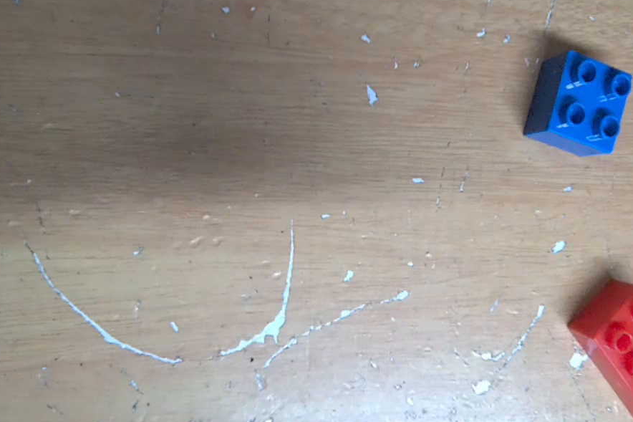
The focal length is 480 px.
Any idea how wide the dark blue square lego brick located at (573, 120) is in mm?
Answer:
approx. 37 mm
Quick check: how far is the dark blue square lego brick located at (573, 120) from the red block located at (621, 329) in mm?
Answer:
approx. 89 mm
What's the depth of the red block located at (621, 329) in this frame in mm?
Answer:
approx. 213 mm
